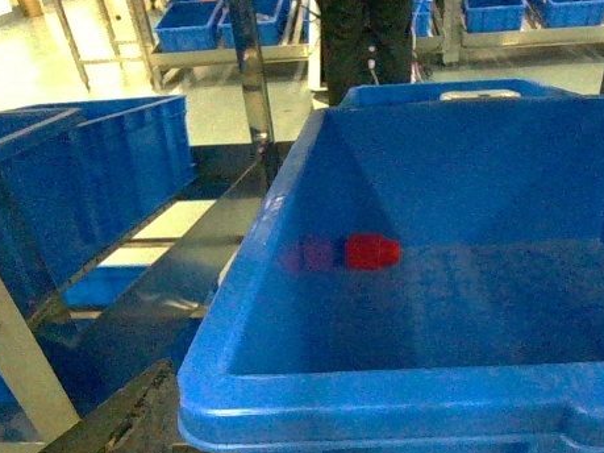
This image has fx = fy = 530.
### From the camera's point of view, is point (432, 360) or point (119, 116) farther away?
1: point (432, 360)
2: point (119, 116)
2

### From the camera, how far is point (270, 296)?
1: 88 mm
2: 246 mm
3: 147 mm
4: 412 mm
2

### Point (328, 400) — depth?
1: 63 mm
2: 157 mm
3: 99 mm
2

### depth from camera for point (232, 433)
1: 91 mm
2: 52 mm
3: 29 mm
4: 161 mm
4

